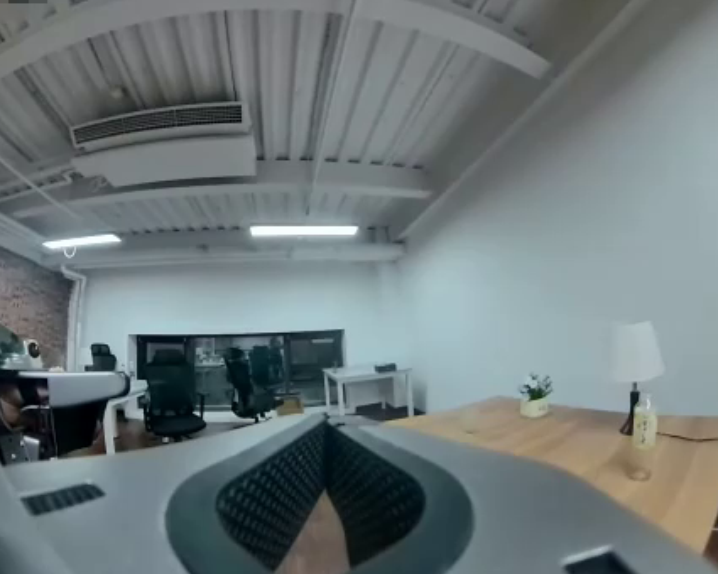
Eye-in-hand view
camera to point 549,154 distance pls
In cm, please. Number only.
132

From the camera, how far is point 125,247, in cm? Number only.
275

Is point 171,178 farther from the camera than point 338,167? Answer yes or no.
No

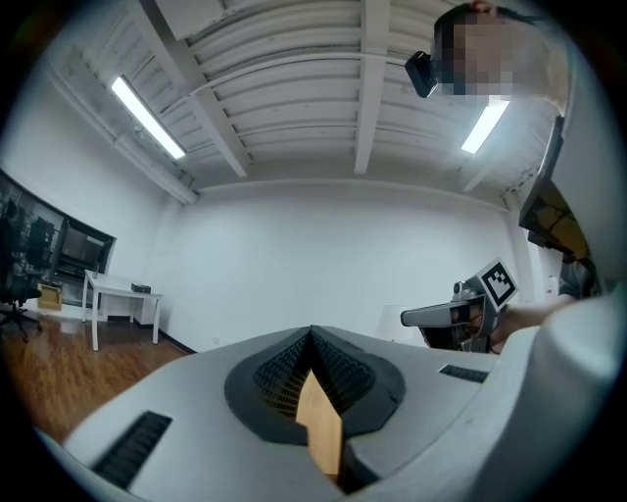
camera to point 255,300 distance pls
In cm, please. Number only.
144

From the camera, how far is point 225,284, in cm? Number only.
153

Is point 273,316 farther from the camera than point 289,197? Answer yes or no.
No

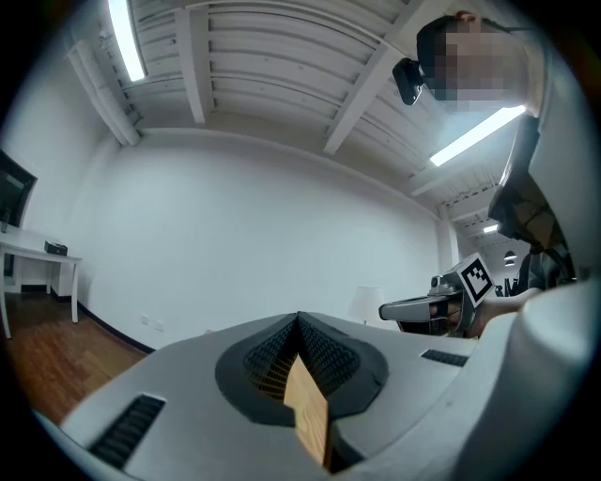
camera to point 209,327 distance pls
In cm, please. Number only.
98

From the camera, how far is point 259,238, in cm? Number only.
123

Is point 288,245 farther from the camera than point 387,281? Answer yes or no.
No

